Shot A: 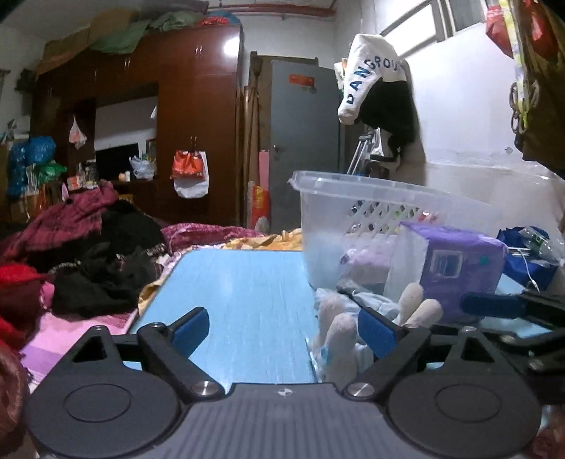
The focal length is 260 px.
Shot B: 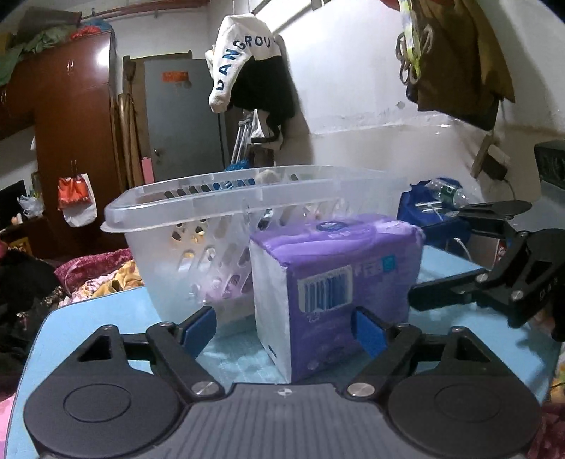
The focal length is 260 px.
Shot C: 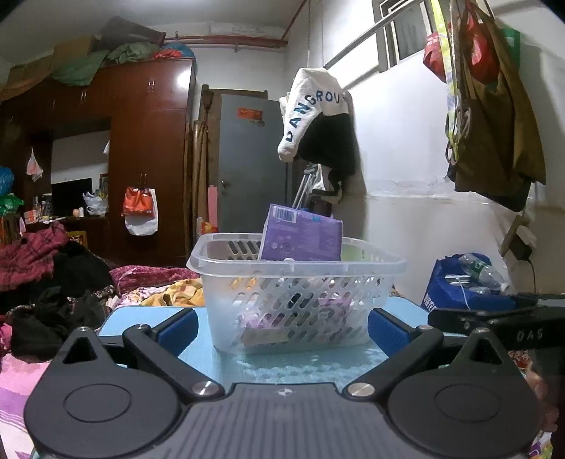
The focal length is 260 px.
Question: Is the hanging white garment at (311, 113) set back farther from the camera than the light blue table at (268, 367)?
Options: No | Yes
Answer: Yes

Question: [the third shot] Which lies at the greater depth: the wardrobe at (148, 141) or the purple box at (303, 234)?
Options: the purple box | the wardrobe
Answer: the wardrobe

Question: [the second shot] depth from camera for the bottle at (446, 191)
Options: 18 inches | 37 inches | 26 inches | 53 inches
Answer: 26 inches

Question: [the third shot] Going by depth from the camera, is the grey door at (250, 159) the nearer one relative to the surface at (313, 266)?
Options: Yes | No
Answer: No

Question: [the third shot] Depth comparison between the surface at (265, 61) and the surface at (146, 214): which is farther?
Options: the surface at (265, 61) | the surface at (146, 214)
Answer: the surface at (265, 61)

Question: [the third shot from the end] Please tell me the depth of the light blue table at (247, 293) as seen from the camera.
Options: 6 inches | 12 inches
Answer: 12 inches

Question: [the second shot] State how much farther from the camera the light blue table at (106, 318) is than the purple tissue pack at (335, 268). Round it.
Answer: 4 inches

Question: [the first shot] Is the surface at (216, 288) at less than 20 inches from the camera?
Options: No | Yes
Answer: Yes

